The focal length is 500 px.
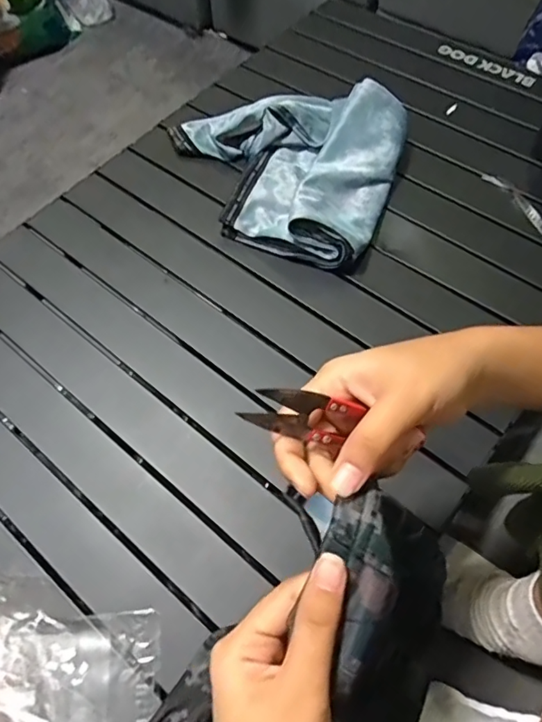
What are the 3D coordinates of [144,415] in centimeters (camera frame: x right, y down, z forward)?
(-12.5, 5.4, 49.8)

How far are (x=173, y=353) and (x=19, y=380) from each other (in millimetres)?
162

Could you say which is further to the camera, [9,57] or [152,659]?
[9,57]

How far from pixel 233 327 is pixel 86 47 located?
151.2 centimetres

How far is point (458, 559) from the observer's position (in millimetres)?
496

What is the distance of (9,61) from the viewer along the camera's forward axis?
150.8 centimetres

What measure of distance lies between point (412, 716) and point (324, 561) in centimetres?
22.5

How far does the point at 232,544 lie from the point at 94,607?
0.123 meters

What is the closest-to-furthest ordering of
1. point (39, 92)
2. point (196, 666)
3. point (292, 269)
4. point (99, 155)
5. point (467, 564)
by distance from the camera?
point (196, 666)
point (467, 564)
point (292, 269)
point (99, 155)
point (39, 92)

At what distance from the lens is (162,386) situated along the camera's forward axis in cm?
51.4

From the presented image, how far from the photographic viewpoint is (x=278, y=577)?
422mm

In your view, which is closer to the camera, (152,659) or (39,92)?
(152,659)

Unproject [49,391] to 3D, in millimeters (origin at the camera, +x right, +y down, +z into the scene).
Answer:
(-227, 32, 517)

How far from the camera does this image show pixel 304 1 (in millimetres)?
1185

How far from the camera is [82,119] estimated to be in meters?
1.399

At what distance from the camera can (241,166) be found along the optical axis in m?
0.654

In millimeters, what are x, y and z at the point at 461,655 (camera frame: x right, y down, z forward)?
(179, 277, 474)

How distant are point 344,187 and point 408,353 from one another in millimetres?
389

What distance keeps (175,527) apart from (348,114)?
0.506 m

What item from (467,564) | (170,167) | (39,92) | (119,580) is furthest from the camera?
(39,92)

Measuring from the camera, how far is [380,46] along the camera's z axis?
30.64 inches

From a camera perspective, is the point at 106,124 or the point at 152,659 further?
the point at 106,124

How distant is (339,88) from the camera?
73.5cm
